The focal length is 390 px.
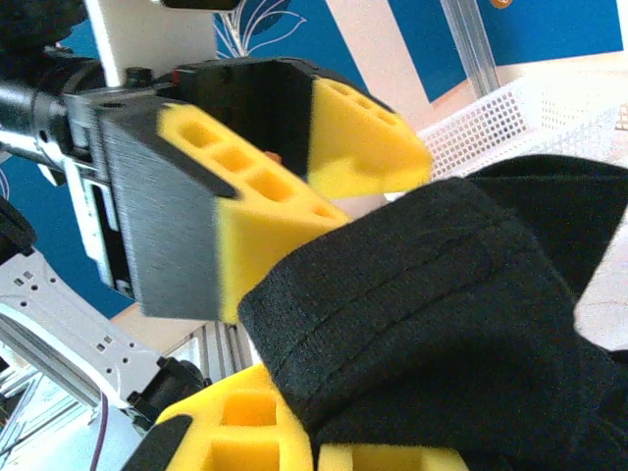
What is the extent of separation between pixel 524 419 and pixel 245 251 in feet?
0.20

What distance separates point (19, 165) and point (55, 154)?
0.60 meters

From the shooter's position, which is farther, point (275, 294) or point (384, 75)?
point (384, 75)

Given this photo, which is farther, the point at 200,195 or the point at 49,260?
the point at 49,260

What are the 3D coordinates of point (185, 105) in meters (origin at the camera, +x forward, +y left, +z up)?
(0.106, 0.035, 0.036)

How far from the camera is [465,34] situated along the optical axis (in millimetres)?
749

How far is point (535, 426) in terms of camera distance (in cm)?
6.2

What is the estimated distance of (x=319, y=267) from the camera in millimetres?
68

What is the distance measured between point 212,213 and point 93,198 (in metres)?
0.05

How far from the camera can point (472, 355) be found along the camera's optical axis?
0.190ft

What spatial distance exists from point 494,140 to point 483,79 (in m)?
0.14

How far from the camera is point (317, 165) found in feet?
0.59

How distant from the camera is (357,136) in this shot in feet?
0.54

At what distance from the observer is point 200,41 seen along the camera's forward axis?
0.15 m

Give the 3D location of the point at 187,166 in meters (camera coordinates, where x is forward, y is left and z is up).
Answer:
(0.084, 0.027, 0.015)

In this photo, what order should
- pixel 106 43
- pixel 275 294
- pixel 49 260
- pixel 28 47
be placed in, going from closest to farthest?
pixel 275 294 < pixel 106 43 < pixel 28 47 < pixel 49 260

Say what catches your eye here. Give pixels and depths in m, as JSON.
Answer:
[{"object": "black t-shirt", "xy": [442, 295], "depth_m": 0.060}]

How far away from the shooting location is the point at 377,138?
16.0 cm
